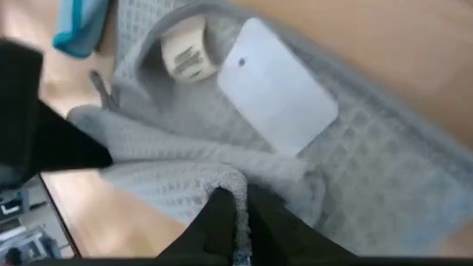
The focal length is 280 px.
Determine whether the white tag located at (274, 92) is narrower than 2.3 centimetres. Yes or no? no
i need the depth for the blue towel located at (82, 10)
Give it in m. 0.198 metres
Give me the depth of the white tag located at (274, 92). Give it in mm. 119 millimetres
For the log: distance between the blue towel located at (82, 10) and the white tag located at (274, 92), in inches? 6.4 inches
